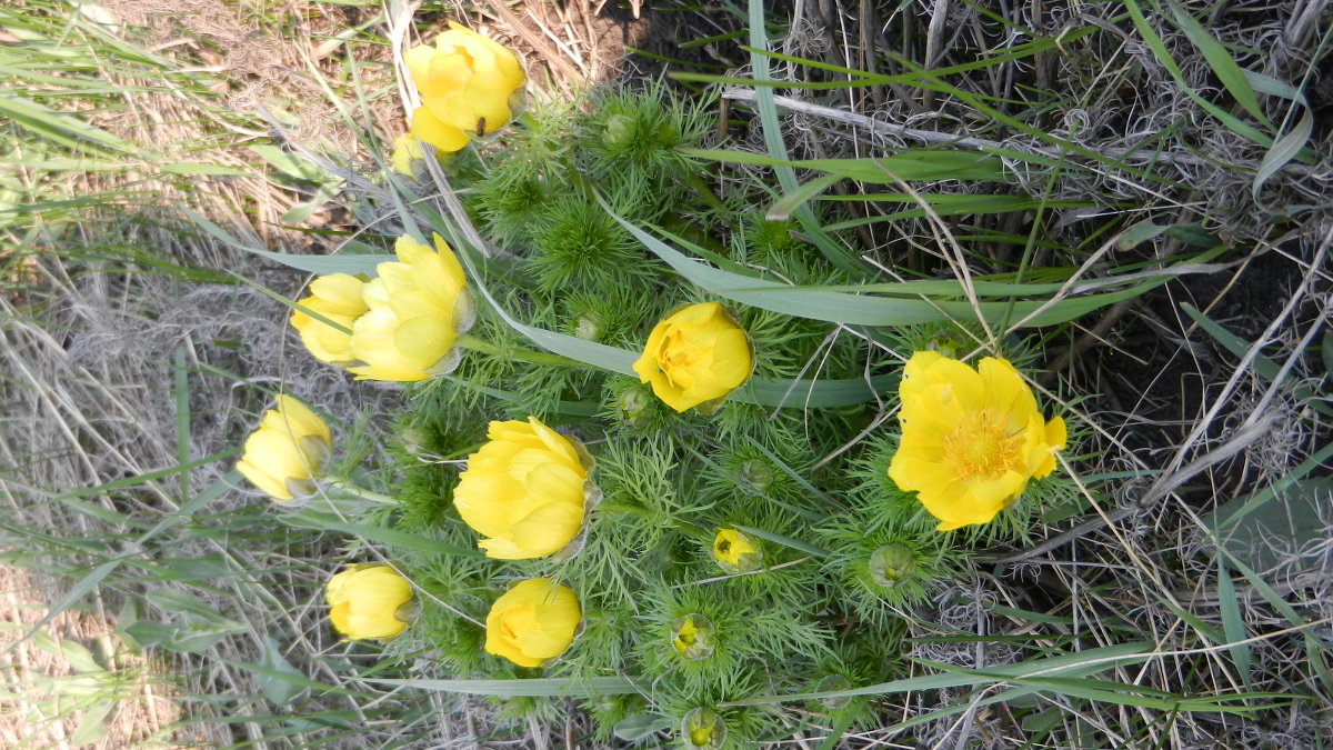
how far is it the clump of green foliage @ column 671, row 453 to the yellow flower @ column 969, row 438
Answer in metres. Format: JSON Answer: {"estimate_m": 0.106}
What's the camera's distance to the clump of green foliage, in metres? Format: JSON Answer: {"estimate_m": 0.386}
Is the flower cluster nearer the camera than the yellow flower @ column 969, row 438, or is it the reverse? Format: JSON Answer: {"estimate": "yellow flower"}
